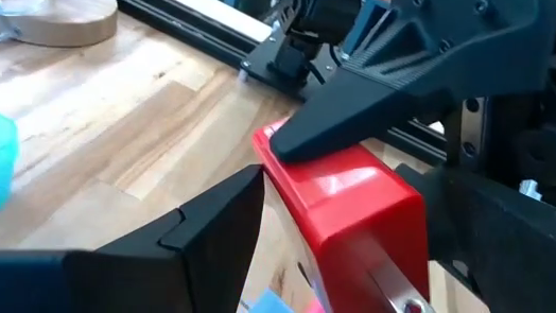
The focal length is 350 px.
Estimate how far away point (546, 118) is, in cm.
12.1
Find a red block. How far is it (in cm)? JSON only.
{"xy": [335, 197], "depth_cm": 7.7}
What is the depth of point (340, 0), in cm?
41.8
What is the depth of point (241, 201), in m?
0.08
